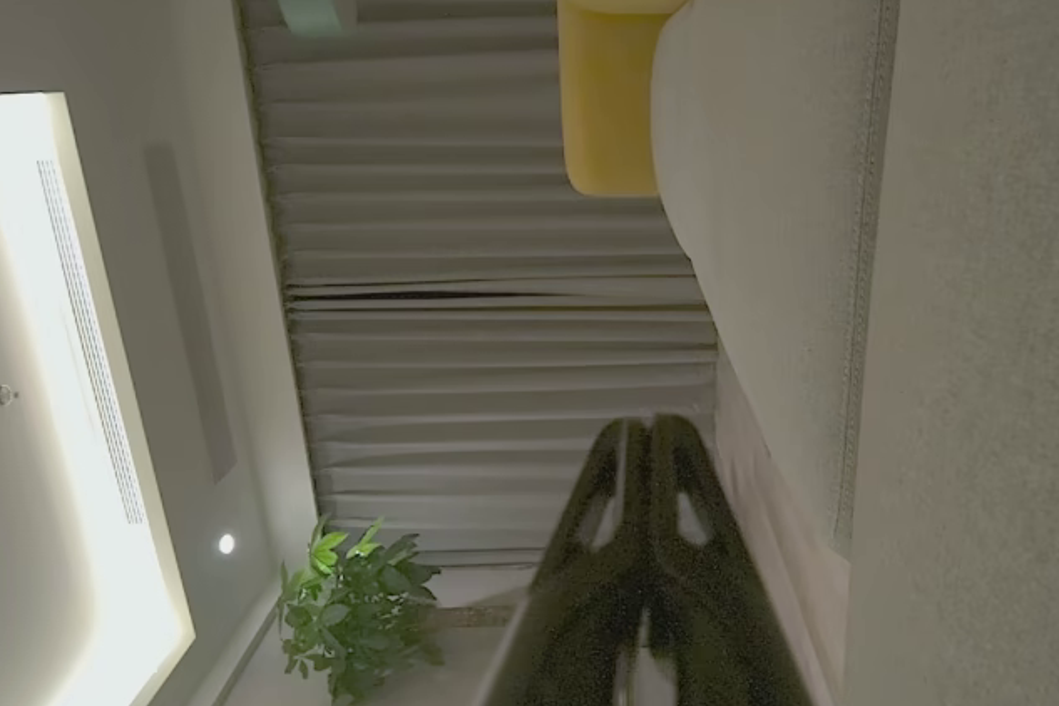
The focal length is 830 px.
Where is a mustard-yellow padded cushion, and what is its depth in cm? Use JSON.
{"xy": [606, 40], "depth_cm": 259.4}
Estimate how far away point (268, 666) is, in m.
3.58
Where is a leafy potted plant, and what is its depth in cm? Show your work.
Position in the image: (360, 601)
Opposite edges: (290, 668), (425, 564)
Span in pixels = √((425 - 290)² + (668 - 564)²) = 170 px
True span ≈ 67.1 cm
Distance = focal length × true span / span in pixels = 830 × 67.1 / 170 = 327.6 cm
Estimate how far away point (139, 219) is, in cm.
319.6
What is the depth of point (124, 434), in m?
2.88
